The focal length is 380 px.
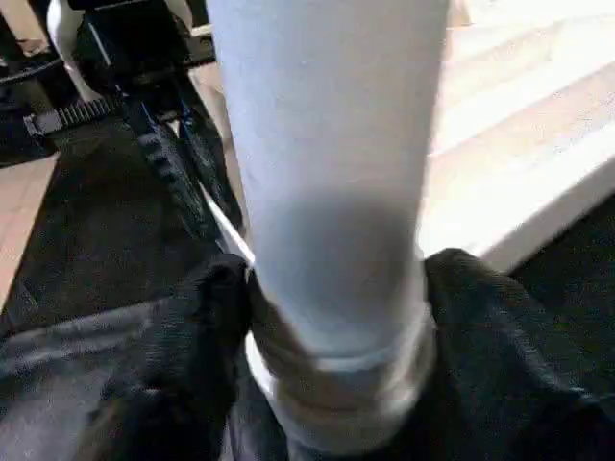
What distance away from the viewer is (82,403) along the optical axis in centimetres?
15.5

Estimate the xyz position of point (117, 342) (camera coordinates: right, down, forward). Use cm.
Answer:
(-8.8, 5.1, 17.5)

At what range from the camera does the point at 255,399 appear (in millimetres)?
148

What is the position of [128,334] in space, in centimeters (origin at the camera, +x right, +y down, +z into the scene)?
(-8.4, 4.8, 17.8)

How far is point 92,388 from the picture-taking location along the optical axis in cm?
16.0

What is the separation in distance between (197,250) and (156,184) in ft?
0.267

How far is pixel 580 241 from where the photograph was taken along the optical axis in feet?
0.669

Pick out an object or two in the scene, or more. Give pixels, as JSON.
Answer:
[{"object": "tube", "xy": [327, 173]}]

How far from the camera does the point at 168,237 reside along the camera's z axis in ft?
0.739

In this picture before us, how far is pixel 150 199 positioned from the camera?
0.836 ft

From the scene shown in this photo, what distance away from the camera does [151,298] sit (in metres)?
0.192

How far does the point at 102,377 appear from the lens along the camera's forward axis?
163 millimetres
